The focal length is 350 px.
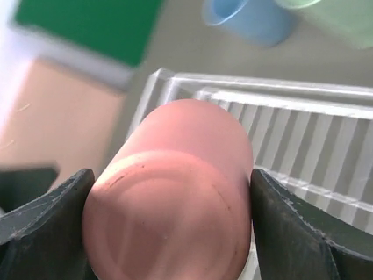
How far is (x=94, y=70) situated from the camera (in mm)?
837

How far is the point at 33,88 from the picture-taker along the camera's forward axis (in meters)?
0.75

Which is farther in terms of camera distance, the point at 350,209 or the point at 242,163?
the point at 350,209

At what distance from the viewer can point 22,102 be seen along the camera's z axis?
29.14 inches

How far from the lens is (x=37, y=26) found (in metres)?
0.68

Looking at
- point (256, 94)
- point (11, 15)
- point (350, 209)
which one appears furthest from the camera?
point (11, 15)

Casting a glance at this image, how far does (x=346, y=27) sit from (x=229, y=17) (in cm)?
14.2

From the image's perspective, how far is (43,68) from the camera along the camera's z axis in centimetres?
74.6

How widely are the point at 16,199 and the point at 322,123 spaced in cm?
34.4

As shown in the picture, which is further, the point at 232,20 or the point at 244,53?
the point at 244,53

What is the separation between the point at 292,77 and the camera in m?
0.46

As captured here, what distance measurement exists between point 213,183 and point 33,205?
0.183 feet

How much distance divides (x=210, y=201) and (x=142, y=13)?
74.0 cm

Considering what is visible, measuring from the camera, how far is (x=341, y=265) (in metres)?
0.07

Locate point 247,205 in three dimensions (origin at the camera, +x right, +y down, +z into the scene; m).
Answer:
(0.021, 0.023, 0.121)

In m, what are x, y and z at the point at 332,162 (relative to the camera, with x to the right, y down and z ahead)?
(0.165, 0.026, 0.390)

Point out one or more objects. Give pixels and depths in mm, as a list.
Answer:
- pink cup (181,179): 115 mm

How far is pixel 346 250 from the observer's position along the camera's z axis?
0.224 feet
